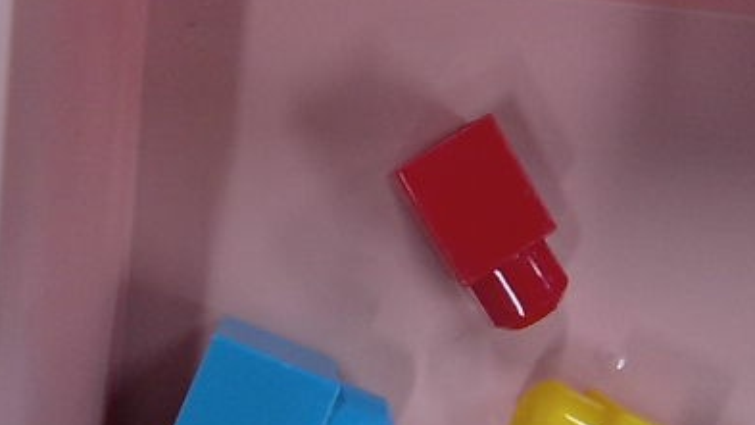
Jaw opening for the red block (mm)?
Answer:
roughly 35 millimetres
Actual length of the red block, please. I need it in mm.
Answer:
around 63 millimetres
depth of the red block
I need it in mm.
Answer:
It's roughly 271 millimetres from the lens.
